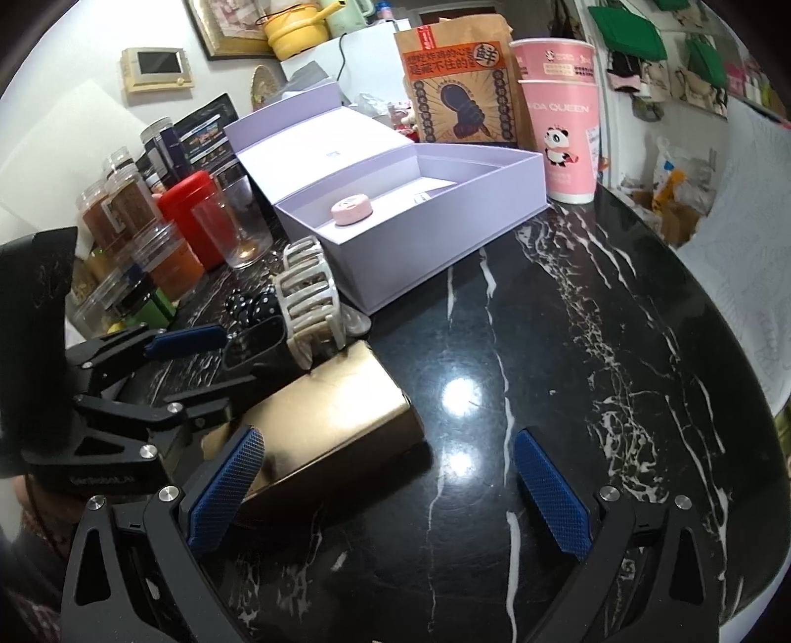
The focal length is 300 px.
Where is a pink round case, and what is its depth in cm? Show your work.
Location: (352, 208)
Opposite edges: (332, 217), (372, 202)
Apparent size = √((372 − 332)² + (217 − 202)²) = 43 px
Physical size ≈ 5.1 cm
Depth = focal length × physical size / apparent size = 300 × 5.1 / 43 = 35.6 cm
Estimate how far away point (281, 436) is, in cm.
12.2
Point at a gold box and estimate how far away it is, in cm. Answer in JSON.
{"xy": [326, 426], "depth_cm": 11.9}
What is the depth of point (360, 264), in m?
0.195
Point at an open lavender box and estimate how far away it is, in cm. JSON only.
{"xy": [434, 243], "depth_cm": 21.6}
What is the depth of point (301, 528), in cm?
12.3
